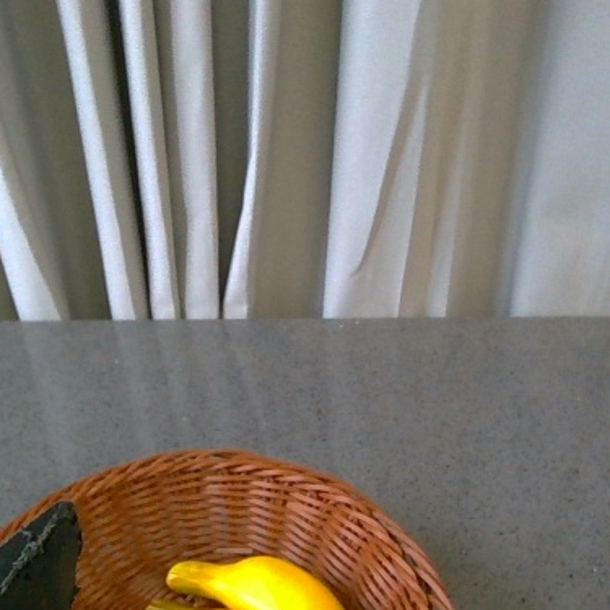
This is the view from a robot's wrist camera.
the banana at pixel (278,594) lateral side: left
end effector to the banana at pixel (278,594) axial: 143 millimetres
